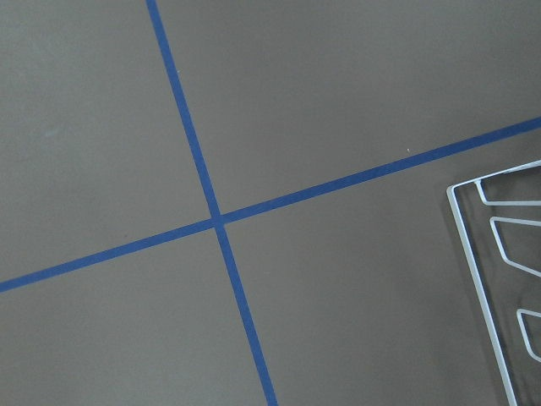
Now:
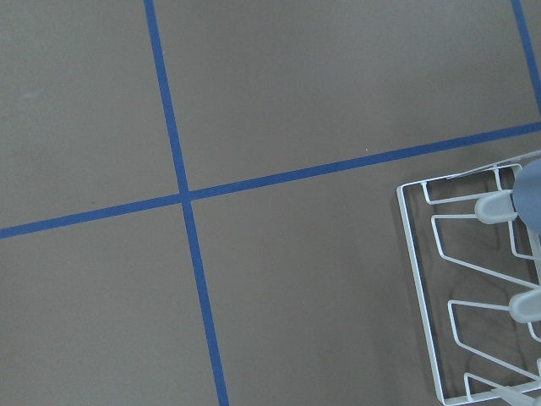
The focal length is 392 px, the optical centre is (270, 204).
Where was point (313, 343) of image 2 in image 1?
[368, 365]
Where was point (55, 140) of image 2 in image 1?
[81, 176]
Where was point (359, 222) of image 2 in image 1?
[408, 231]
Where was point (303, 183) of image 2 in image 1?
[341, 194]
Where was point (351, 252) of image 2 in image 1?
[401, 264]
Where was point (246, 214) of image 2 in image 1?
[283, 233]
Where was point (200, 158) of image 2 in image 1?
[229, 179]
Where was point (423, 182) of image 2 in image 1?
[477, 180]
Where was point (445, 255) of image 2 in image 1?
[509, 259]
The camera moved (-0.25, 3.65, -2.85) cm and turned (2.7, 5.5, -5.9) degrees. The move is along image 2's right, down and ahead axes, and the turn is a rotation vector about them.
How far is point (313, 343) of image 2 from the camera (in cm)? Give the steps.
Same point in image 1: (368, 365)
Lens distortion: small
With the camera's turn undone = (368, 365) rotated by (-2.7, -5.5, 5.9) degrees = (313, 391)
Disparity in y = 391 - 343 = 48 px
Pixels from centre = 391 - 204 = 187 px
Depth = (focal length × move down - pixels from centre × move ahead) / disparity = (392 × 3.65 - 187 × (-2.85)) / 48 = (1430.8 - (-532.95)) / 48 = 1963.75 / 48 = 40.9 cm
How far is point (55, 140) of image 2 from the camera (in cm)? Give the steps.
Same point in image 1: (81, 176)
Lens distortion: small
With the camera's turn undone = (81, 176) rotated by (-2.7, -5.5, 5.9) degrees = (36, 171)
Disparity in y = 171 - 140 = 31 px
Pixels from centre = 171 - 204 = -33 px
Depth = (focal length × move down - pixels from centre × move ahead) / disparity = (392 × 3.65 - (-33) × (-2.85)) / 31 = (1430.8 - 94.05) / 31 = 1336.75 / 31 = 43.1 cm
